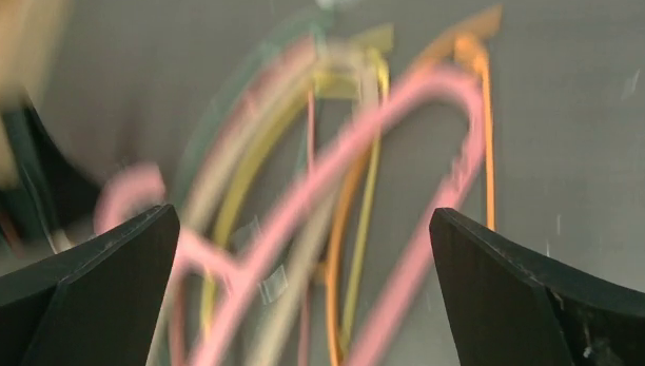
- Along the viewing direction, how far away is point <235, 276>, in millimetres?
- 331 mm
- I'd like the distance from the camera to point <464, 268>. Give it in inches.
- 4.7 in
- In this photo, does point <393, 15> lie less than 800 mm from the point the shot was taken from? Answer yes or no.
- yes
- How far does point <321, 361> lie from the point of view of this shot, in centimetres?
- 34.2 cm
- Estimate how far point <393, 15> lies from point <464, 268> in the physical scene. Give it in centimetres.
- 31.8 cm
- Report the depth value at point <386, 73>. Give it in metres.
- 0.374 m
